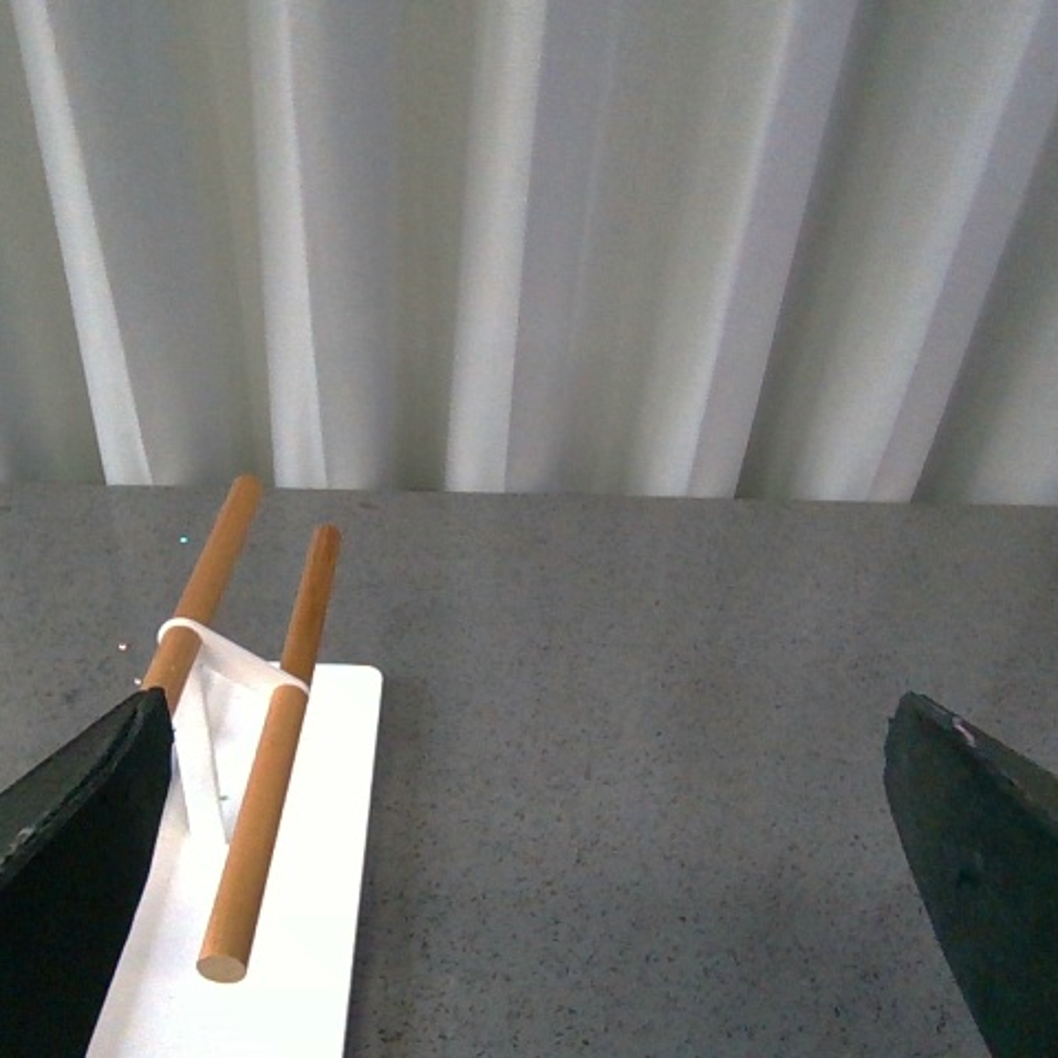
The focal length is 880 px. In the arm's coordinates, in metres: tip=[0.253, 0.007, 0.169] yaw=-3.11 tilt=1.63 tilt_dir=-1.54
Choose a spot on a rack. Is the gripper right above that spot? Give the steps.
Rack: pixel (289, 884)
Spot straight below the gripper: below the picture
Offset right in the picture ~ -0.070 m
Offset up in the picture ~ 0.202 m
Picture right, in the arm's axes = (cos(yaw), sin(yaw)) = (cos(-3.11), sin(-3.11)) = (-1.000, -0.032)
Picture up, in the arm's axes = (-sin(yaw), cos(yaw)) = (0.032, -1.000)
Move = offset right * picture right + offset up * picture up = -0.070 * (-1.000, -0.032) + 0.202 * (0.032, -1.000) = (0.076, -0.200) m
New position = tip + move = (0.253, 0.007) + (0.076, -0.200) = (0.329, -0.193) m
Length of the move = sqrt(0.076**2 + (-0.200)**2) = 0.214 m
Lined up (within 0.02 m)? 0.214 >= 0.02, so no
